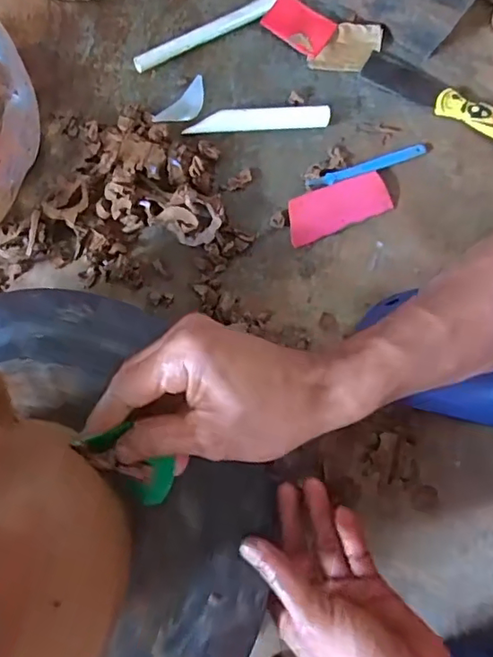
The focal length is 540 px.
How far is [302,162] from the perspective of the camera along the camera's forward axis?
0.545 m

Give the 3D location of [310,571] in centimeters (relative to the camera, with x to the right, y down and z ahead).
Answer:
(4.3, 17.9, 44.8)

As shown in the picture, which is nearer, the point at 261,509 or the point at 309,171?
the point at 261,509

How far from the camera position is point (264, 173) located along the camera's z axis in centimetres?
54.3

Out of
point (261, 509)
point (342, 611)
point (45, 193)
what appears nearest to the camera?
point (342, 611)

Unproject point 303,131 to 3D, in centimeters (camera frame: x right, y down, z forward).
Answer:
(5.7, -20.7, 55.0)

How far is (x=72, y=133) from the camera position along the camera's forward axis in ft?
1.697

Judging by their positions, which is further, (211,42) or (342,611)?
(211,42)

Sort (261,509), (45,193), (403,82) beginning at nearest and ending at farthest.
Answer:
1. (261,509)
2. (45,193)
3. (403,82)

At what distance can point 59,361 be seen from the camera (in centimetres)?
40.4

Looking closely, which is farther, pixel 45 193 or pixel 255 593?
pixel 45 193

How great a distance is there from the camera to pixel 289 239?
21.22 inches

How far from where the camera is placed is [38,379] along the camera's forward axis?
401 mm

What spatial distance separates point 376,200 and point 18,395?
15.09 inches

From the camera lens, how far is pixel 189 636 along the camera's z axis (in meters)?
0.401

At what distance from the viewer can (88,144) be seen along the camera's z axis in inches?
19.89

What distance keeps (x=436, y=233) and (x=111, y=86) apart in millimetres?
367

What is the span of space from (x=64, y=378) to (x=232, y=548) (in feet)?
0.571

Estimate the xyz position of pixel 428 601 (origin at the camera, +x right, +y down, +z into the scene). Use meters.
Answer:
(0.146, 0.225, 0.521)

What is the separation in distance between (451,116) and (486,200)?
0.308 feet

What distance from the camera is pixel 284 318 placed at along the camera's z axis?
528 mm

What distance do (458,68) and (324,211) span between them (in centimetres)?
22.8

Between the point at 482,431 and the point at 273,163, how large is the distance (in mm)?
315
